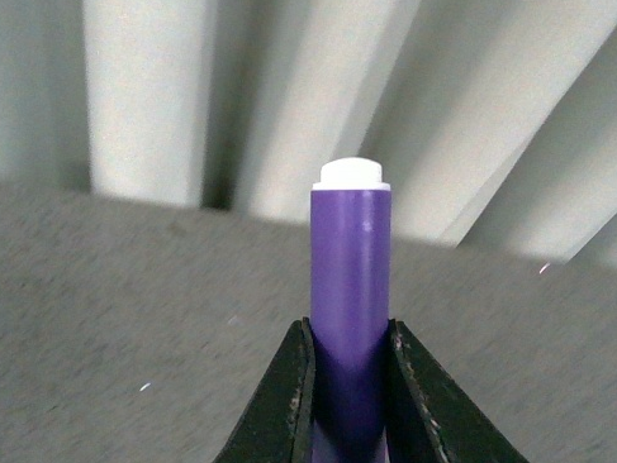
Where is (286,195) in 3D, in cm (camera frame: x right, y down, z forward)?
(-1.8, -2.9, 41.2)

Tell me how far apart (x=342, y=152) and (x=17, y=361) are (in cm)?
25.6

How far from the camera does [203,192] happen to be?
425mm

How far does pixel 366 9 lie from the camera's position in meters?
0.30

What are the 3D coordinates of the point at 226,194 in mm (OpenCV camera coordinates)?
(-72, -32, 440)

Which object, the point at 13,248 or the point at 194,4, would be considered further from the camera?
the point at 13,248

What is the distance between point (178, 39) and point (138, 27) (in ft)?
0.07

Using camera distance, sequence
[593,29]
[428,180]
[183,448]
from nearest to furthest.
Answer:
[183,448] → [593,29] → [428,180]

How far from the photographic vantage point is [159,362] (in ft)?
0.99

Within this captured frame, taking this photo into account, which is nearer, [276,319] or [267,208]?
[276,319]

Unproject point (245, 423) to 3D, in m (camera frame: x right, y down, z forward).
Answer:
(-0.009, 0.027, 0.070)

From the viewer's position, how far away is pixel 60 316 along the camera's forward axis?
306mm

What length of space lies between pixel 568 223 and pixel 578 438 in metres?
0.18

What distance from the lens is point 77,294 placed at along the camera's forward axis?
32.1 centimetres

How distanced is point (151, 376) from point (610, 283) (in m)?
0.43

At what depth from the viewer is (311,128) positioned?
0.36 m

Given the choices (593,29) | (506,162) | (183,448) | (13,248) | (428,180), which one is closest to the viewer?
(183,448)

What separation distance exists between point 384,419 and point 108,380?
0.24 meters

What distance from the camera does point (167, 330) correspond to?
0.32m

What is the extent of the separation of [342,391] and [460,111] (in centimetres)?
31.8

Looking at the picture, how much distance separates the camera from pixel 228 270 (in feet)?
1.22

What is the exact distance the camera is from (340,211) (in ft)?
0.29
